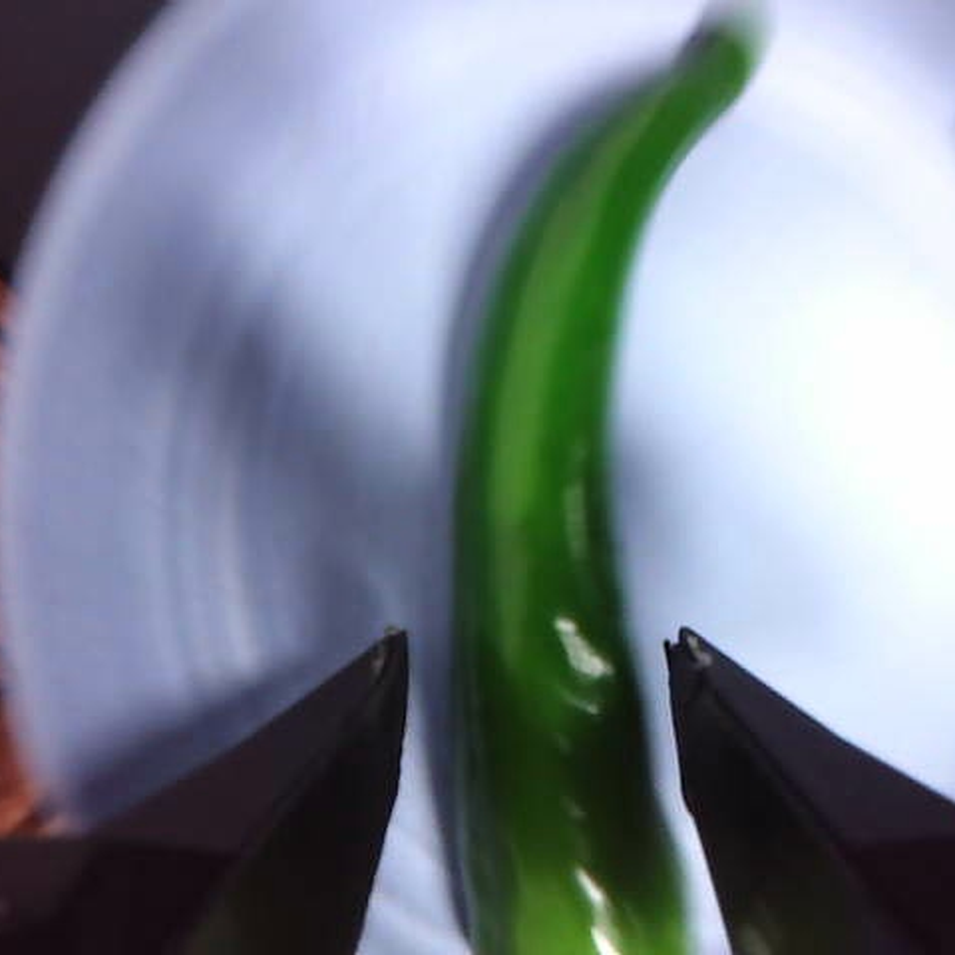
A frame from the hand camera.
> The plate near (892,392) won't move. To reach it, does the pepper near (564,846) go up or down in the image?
Up.
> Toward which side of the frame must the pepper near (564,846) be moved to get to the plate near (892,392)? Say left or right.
Right.
